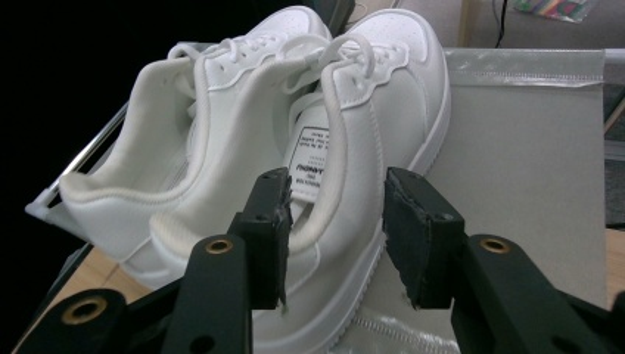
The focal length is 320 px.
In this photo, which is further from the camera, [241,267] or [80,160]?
[80,160]

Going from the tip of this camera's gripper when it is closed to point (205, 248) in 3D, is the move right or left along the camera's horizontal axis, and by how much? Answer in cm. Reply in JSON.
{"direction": "left", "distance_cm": 3.3}

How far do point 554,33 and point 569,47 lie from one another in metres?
0.115

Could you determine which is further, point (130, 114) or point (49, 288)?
point (49, 288)

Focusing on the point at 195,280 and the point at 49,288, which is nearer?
the point at 195,280

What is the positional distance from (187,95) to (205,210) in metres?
0.119

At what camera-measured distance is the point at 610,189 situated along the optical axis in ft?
3.565

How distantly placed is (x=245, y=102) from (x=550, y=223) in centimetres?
18.4

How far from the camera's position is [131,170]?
207mm

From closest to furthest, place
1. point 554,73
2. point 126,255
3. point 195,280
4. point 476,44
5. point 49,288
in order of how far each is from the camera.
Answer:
point 195,280 → point 126,255 → point 554,73 → point 49,288 → point 476,44

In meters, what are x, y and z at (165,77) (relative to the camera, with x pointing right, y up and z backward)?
(-0.097, 0.067, -0.213)

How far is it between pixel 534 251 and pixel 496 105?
4.48 inches

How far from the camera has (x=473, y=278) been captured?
2.59 inches

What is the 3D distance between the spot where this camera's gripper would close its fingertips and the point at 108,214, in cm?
11.3

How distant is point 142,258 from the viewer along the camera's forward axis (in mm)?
168

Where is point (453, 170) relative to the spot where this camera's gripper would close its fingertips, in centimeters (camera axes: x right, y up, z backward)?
(8.9, 1.3, -10.7)

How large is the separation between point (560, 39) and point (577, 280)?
165.5 centimetres

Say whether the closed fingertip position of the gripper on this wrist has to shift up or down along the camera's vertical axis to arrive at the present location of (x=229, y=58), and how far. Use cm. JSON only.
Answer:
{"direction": "up", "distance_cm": 8.0}

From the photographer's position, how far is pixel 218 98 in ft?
0.582

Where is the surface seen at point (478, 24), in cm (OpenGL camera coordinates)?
(78.9, 72.3, -149.7)

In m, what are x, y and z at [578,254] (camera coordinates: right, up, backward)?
(0.143, -0.041, -0.170)

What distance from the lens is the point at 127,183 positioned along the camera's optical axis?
20.3cm

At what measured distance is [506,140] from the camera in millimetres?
219

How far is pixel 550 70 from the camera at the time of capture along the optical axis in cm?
23.7

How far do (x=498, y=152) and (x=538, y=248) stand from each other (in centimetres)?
6.9

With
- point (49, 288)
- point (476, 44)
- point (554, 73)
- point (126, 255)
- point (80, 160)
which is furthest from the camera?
point (476, 44)

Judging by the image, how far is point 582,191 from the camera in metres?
0.187
